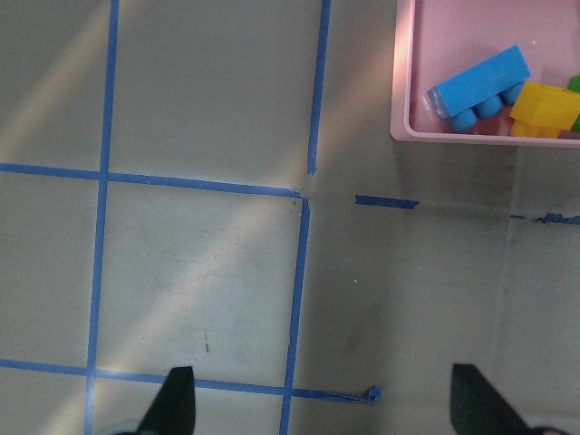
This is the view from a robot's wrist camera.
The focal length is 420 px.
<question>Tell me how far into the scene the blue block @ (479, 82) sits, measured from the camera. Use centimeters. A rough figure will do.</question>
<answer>Roughly 45 centimeters.</answer>
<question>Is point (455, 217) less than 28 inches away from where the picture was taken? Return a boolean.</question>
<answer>True</answer>
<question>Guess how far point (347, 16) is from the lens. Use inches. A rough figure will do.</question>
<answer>Roughly 19 inches.</answer>
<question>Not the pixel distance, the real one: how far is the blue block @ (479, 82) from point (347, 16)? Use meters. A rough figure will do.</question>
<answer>Roughly 0.17 meters.</answer>
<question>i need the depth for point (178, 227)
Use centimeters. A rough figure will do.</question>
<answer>Roughly 50 centimeters.</answer>
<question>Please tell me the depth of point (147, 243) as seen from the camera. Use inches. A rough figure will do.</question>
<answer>Roughly 20 inches.</answer>
